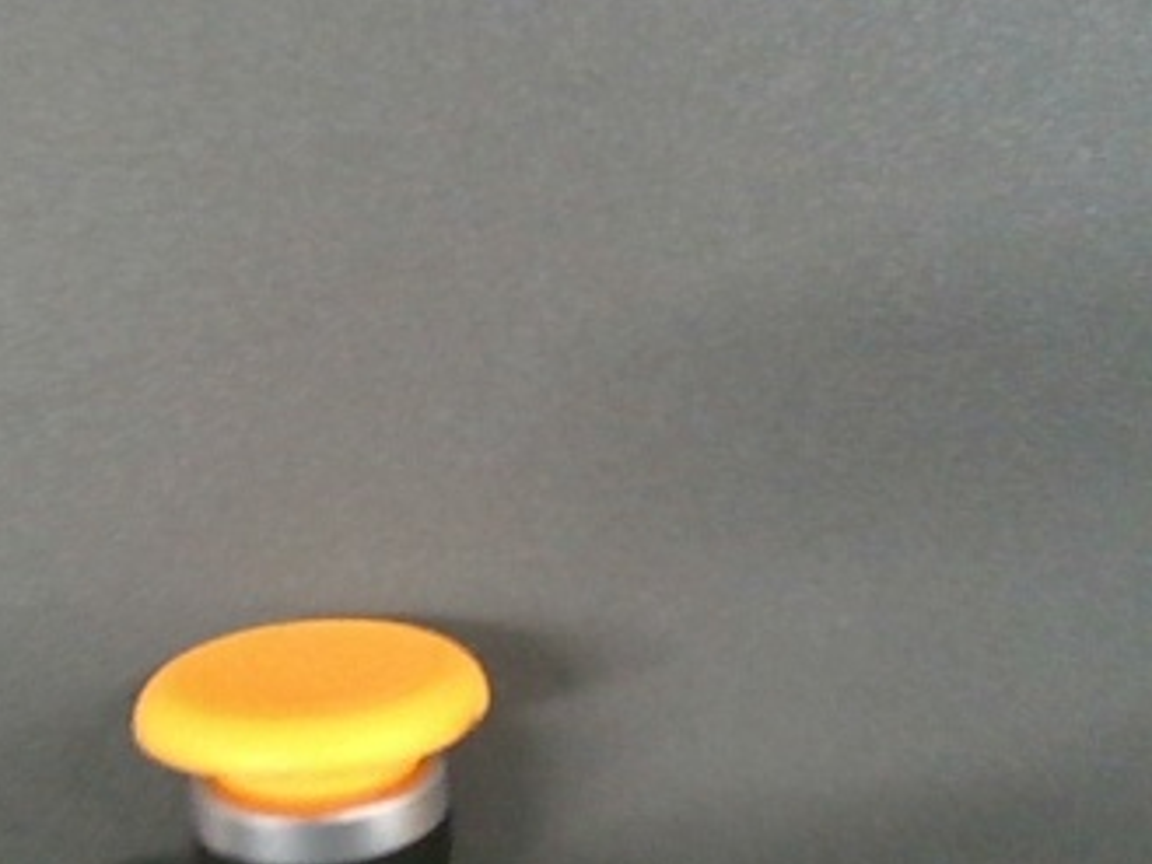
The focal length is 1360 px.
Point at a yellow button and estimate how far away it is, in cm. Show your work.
Position in the image: (306, 715)
Endpoints: (134, 717), (477, 717)
Span in pixels = 477 - 134 = 343 px
Actual span ≈ 3.9 cm
Distance from the camera = focal length × actual span / span in pixels = 1360 × 3.9 / 343 = 15.5 cm
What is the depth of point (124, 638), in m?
0.18
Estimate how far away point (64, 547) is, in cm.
17.5
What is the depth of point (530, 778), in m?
0.17
